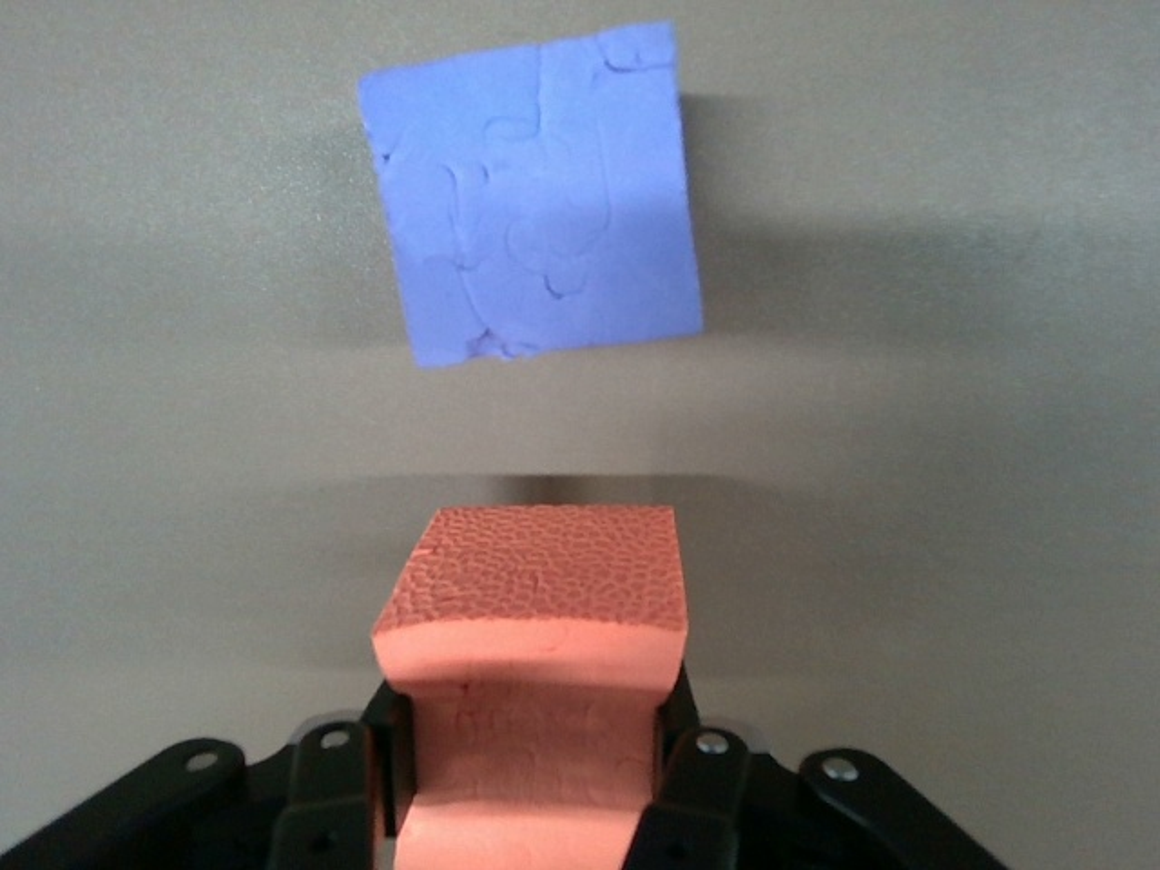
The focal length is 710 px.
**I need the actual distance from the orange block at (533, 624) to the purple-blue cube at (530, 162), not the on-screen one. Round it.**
Roughly 9 cm

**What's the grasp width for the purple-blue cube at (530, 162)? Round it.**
Roughly 6 cm

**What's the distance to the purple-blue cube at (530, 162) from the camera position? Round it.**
Roughly 14 cm

